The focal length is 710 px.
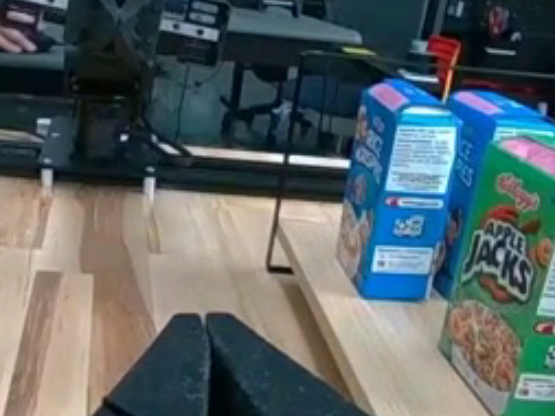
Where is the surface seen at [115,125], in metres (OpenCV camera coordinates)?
(-0.171, -0.087, 0.735)

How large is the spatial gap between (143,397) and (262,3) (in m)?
1.388

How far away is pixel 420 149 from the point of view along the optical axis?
1.450 ft

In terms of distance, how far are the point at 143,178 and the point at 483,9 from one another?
78.18 inches

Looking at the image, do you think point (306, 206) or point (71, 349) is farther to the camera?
point (306, 206)

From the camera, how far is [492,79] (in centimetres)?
260.6

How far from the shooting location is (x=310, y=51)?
3.811ft

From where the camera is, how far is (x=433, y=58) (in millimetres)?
2586

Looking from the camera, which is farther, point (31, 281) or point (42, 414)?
point (31, 281)

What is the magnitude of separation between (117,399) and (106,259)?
51.2 cm

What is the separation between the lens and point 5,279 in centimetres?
50.5

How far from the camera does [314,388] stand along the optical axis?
0.080m

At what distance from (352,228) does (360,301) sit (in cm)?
5.6

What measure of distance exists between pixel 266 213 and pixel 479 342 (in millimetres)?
377

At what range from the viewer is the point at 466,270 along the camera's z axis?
40.4 centimetres

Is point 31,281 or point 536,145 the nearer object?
point 536,145

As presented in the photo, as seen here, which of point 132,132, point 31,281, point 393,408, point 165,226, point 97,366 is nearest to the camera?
point 393,408

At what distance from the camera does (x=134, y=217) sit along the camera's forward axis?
0.666 m

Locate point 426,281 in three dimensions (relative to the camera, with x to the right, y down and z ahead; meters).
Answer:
(0.091, 0.047, 0.478)

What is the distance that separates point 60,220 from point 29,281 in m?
0.128

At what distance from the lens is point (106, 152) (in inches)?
29.21

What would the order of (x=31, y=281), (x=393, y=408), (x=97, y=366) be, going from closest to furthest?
(x=393, y=408) < (x=97, y=366) < (x=31, y=281)

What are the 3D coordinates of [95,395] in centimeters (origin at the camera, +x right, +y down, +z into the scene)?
(-10.4, 10.8, 39.6)
